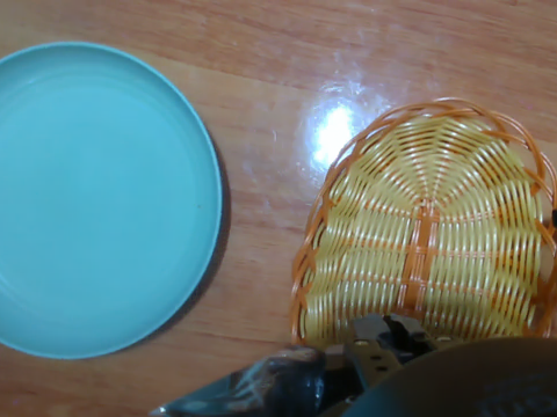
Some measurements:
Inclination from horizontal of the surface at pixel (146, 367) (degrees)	0 deg
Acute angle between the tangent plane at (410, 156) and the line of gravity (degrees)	65 deg
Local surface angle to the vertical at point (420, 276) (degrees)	88 deg
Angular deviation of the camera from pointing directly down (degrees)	6 deg
